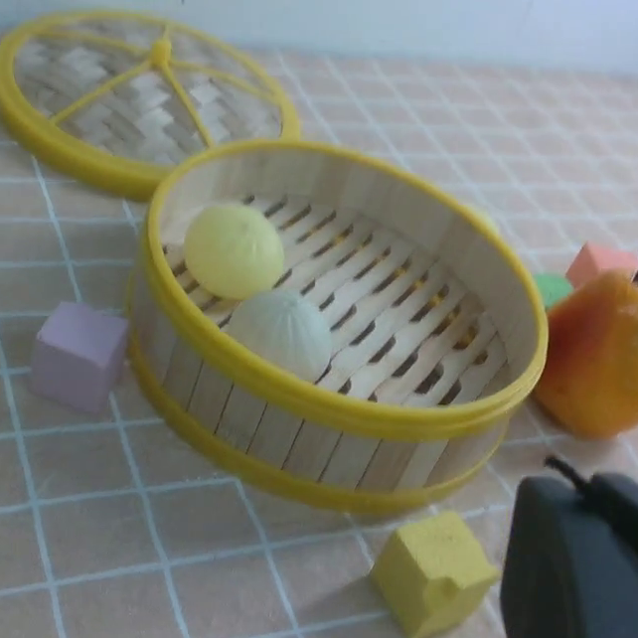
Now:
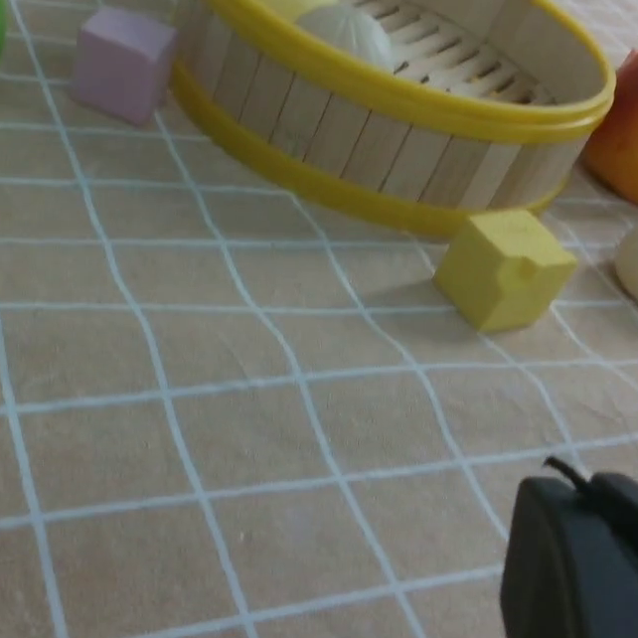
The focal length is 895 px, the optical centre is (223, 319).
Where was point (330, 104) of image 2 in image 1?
[267, 414]
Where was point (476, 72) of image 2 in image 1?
[422, 305]
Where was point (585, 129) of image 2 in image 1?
[511, 409]
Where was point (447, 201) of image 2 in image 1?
[384, 486]
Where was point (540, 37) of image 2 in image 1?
[486, 270]
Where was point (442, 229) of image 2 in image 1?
[382, 508]
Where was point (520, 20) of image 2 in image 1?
[467, 250]
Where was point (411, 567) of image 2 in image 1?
out of view
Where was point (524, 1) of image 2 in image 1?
[470, 235]
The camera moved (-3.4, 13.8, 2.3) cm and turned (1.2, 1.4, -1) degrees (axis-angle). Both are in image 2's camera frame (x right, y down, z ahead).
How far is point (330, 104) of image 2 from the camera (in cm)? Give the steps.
Match in image 1: (267, 414)
Lens distortion: small
Without the rotation = (267, 414) rotated by (-1.2, -1.4, 1) degrees = (243, 433)
Disparity in y = 433 - 104 = 329 px
Pixels from centre = 433 - 319 = 114 px
Depth = (focal length * move down - pixels from centre * move ahead) / disparity = (895 * 13.8 - 114 * 2.3) / 329 = (12351 - 262.2) / 329 = 12088.8 / 329 = 36.7 cm
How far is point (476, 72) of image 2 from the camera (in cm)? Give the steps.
Match in image 1: (422, 305)
Lens distortion: small
Without the rotation = (422, 305) rotated by (-1.2, -1.4, 1) degrees = (399, 327)
Disparity in y = 327 - 72 = 255 px
Pixels from centre = 327 - 319 = 8 px
Depth = (focal length * move down - pixels from centre * move ahead) / disparity = (895 * 13.8 - 8 * 2.3) / 255 = (12351 - 18.4) / 255 = 12332.6 / 255 = 48.4 cm
